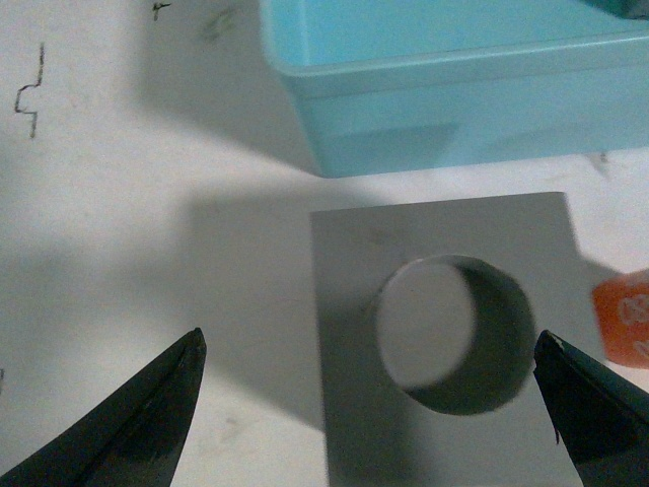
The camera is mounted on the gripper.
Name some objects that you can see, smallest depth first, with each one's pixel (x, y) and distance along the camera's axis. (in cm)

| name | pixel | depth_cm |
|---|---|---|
| gray block with hole | [431, 316] | 13.6 |
| light blue plastic bin | [373, 85] | 13.6 |
| orange can | [621, 302] | 17.2 |

